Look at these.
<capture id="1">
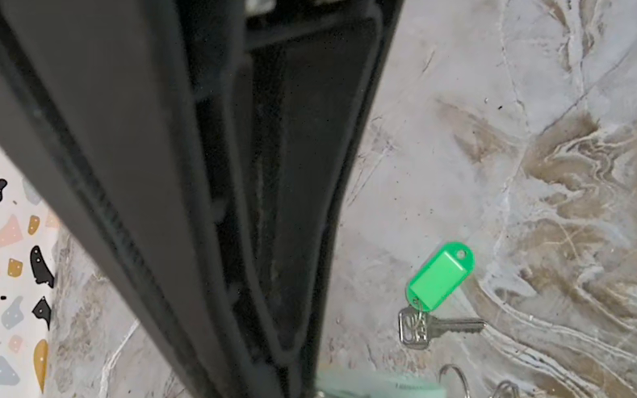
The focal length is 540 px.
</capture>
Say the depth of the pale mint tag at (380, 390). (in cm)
The camera is 37.4 cm from the pale mint tag at (380, 390).

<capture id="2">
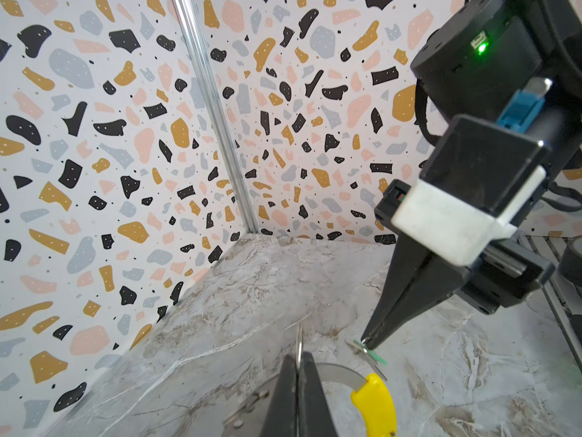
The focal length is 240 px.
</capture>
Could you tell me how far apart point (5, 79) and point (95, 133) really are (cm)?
Straight line: 11.8 cm.

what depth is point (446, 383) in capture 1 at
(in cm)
Point (446, 383) in capture 1 sits about 35.5 cm away.

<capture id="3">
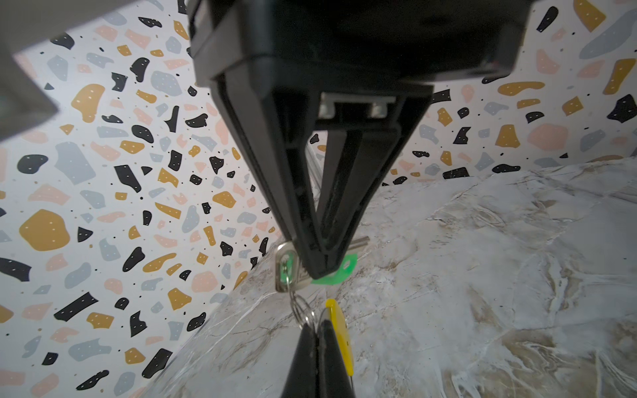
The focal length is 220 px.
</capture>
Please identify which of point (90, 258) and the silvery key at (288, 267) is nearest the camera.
Should be the silvery key at (288, 267).

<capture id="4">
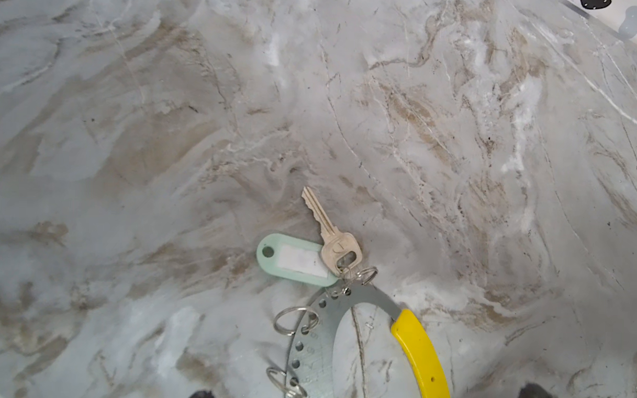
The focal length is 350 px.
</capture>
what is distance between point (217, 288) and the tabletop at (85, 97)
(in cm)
Roughly 11.2 cm.

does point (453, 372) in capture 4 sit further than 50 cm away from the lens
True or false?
False

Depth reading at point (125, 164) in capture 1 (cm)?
I'd estimate 5.8 cm.

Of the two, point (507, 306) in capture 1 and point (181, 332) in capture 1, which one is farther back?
I think point (507, 306) in capture 1.

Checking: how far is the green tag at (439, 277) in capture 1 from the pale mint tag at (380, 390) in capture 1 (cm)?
About 7.8 cm, straight-line.

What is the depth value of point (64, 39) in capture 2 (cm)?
Maybe 43.5 cm.

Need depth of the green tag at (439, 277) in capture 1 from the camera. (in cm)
The depth is 37.0 cm.

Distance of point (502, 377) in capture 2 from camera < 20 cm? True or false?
False

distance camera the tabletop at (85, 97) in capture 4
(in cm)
Approximately 19.7 cm.

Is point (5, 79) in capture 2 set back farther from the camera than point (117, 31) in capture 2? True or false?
False

